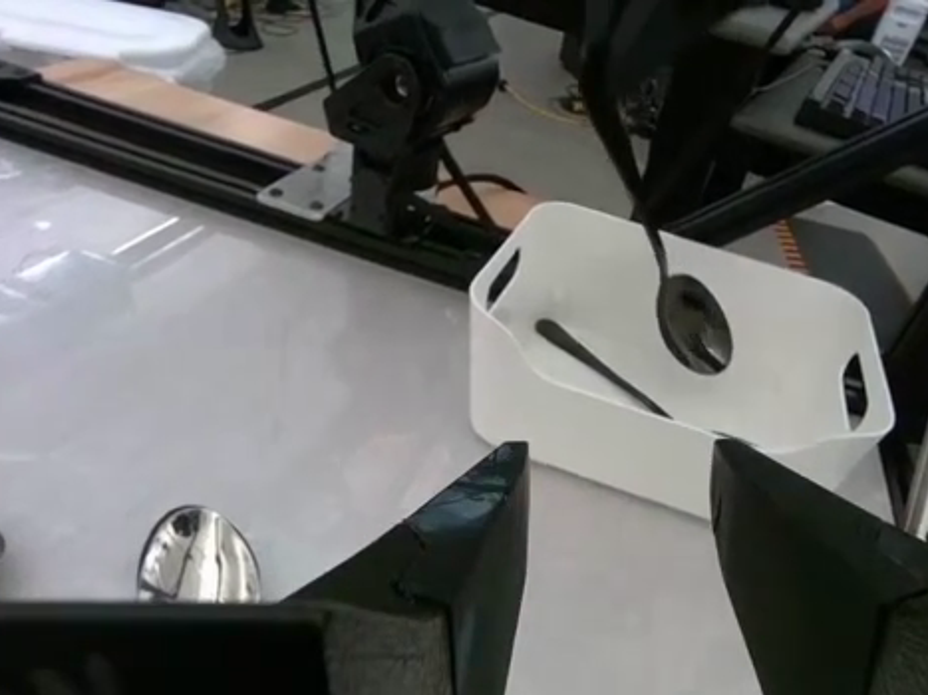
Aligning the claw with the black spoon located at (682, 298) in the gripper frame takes 66 millimetres to the right and 38 millimetres down.
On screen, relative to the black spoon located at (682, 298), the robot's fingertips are lower.
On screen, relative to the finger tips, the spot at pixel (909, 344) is higher.
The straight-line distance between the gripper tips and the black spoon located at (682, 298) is 283 millimetres.
